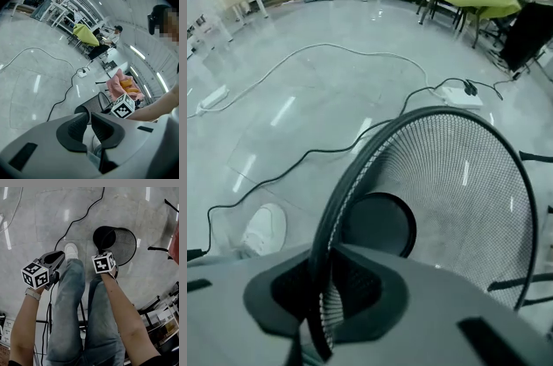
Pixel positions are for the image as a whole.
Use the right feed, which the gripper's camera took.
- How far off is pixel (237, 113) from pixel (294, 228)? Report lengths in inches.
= 20.4
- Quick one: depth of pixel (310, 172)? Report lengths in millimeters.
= 321
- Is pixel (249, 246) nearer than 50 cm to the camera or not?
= Yes
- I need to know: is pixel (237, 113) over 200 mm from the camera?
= Yes
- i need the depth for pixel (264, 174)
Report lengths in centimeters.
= 29.9
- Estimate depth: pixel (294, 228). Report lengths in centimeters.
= 29.0
